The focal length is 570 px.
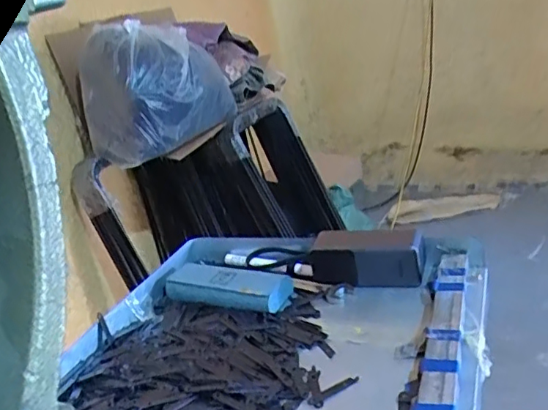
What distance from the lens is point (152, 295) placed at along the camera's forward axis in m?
0.729

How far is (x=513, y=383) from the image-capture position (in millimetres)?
1579

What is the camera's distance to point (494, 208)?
104.31 inches

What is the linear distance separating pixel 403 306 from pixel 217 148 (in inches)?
40.73

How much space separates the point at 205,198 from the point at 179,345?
1135 millimetres

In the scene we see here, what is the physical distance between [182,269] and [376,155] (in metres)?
2.126

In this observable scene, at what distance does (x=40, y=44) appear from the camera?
4.800ft

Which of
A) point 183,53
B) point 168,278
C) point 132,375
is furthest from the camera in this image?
point 183,53

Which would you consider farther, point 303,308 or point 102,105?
point 102,105

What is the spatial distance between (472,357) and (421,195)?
95.30 inches

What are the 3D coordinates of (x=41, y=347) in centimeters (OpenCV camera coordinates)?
(-8.1, 5.0, 19.7)

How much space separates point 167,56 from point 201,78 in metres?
0.100

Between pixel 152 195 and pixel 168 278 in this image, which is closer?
pixel 168 278

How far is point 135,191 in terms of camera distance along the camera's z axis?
5.788ft

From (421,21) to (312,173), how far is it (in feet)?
2.436

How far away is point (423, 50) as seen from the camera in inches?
86.81

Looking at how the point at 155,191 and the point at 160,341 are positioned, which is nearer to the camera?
the point at 160,341

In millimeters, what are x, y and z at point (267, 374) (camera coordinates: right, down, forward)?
(-7, 163, 547)

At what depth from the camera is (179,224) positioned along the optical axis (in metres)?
1.820

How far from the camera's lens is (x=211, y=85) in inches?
57.99

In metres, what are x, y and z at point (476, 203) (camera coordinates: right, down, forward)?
(0.927, -0.005, 2.598)

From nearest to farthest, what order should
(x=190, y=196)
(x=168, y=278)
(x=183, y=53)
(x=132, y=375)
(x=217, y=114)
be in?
(x=132, y=375)
(x=168, y=278)
(x=183, y=53)
(x=217, y=114)
(x=190, y=196)

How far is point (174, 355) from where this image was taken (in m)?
0.586
